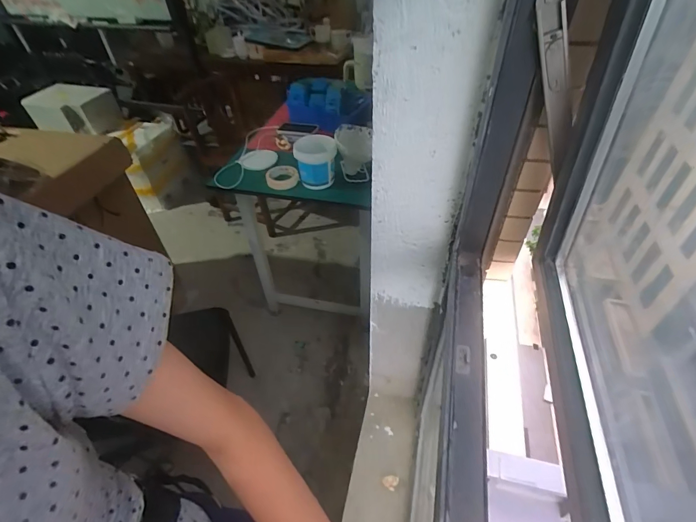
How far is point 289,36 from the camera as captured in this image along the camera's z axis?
253.3 centimetres

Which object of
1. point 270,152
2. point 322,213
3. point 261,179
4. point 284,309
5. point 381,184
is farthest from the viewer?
point 322,213

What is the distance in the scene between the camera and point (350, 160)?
3.901 ft

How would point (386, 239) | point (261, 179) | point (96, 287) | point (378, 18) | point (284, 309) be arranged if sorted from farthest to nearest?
point (284, 309)
point (261, 179)
point (386, 239)
point (378, 18)
point (96, 287)

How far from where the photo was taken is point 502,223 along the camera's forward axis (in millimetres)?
608

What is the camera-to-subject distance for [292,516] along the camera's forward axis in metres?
0.32

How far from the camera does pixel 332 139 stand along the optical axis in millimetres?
1167

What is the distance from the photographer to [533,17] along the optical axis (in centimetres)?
39.2

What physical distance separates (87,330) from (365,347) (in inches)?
57.21

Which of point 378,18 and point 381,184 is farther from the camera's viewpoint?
point 381,184

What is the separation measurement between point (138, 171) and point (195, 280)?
3.401 ft

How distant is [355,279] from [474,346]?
1.67m

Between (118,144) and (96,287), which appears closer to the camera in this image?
(96,287)

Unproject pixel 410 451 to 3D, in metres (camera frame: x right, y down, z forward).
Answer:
(0.170, 0.516, 1.007)

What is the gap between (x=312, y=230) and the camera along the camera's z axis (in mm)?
2323

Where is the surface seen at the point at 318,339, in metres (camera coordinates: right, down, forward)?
(-0.131, 0.353, 1.669)

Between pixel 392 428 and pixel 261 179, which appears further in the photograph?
pixel 261 179

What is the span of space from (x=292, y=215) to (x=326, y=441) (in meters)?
1.49

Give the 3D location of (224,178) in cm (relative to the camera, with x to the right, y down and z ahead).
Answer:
(-44.4, -29.6, 133.9)

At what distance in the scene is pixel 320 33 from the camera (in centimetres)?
240.6

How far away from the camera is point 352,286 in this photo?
206.2cm

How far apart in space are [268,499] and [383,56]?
49.8 centimetres

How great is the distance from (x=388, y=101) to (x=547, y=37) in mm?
197
